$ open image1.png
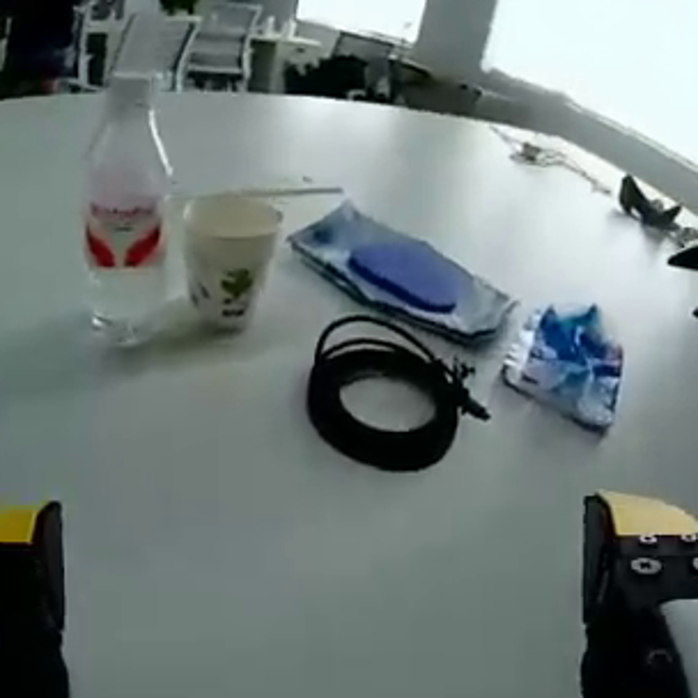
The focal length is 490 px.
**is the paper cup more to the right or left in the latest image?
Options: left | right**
left

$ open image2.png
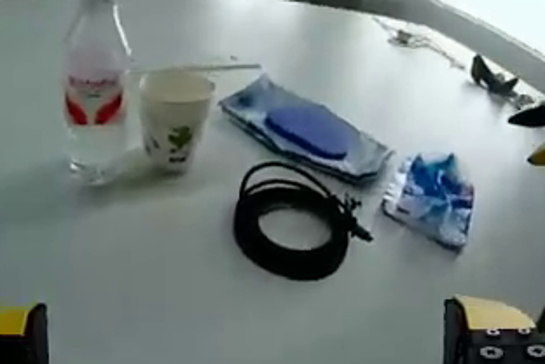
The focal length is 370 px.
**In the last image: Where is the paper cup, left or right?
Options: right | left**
left

